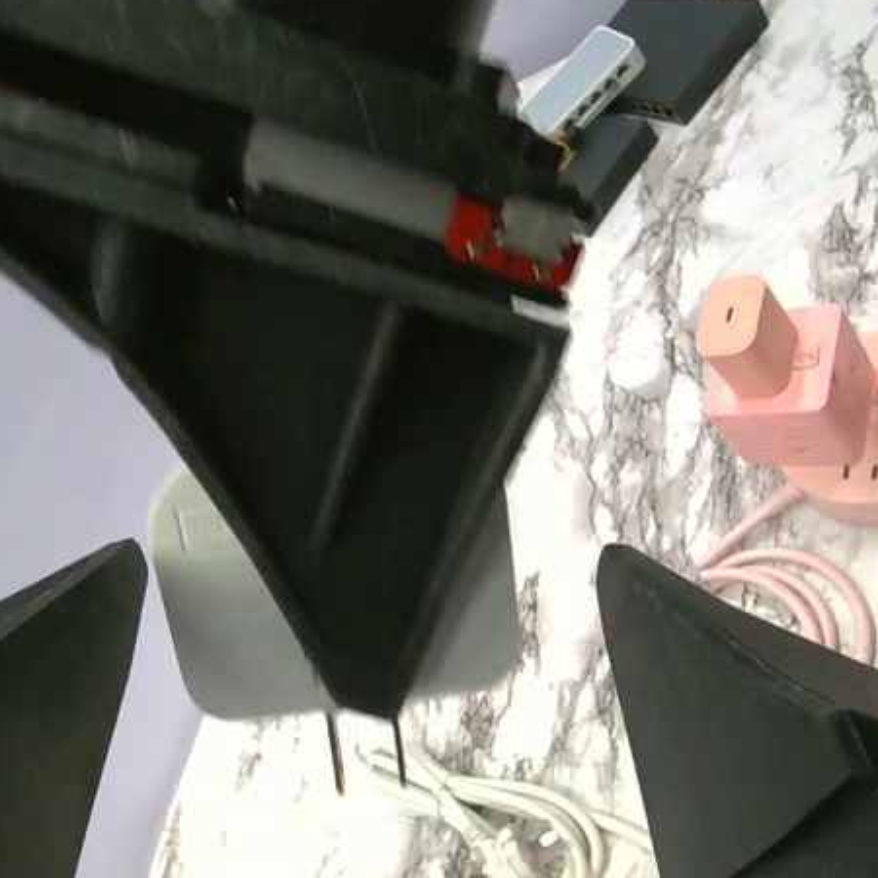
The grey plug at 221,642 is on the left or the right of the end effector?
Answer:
left
